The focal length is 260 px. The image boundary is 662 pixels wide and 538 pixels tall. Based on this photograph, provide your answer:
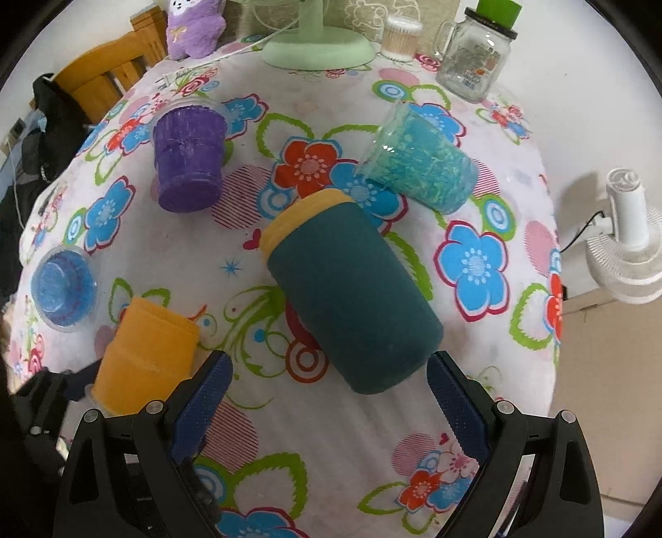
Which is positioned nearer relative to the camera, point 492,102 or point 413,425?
point 413,425

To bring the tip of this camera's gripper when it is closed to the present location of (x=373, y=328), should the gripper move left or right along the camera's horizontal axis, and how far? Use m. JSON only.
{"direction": "right", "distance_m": 0.020}

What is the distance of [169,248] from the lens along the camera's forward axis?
0.600ft

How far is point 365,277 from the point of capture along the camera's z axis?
0.408 feet

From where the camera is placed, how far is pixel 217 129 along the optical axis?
0.531ft

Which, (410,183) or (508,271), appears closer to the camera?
(410,183)

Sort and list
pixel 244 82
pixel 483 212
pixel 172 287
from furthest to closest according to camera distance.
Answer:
1. pixel 244 82
2. pixel 483 212
3. pixel 172 287

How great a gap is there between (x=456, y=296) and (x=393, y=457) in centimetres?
13.0

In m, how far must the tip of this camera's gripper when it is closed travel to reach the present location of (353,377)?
0.018

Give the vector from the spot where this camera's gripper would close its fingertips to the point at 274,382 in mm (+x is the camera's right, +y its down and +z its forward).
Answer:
(-38, 30, 31)

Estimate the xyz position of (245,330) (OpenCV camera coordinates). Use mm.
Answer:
(-58, 32, 169)

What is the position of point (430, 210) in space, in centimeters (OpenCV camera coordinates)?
(8.6, -6.1, 19.7)

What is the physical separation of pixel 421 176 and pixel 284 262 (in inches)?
4.27

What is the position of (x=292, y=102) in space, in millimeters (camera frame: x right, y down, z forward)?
(-40, -201, 230)

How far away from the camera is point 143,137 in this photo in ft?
0.723

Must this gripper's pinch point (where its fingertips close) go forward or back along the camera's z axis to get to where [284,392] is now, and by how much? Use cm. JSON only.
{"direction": "forward", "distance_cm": 3.0}

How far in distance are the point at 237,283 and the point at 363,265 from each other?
9.9 cm

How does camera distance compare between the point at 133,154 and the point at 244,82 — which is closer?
the point at 133,154

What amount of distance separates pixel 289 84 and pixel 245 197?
180 millimetres

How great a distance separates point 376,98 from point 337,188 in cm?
14.9

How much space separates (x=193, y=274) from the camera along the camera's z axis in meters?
0.178

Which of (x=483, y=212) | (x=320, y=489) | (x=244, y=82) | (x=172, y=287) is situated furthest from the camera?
(x=244, y=82)

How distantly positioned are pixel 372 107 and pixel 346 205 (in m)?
0.184

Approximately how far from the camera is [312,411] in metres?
0.156

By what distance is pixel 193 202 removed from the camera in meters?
0.177

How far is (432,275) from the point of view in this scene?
183 mm

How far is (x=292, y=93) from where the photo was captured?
235 mm
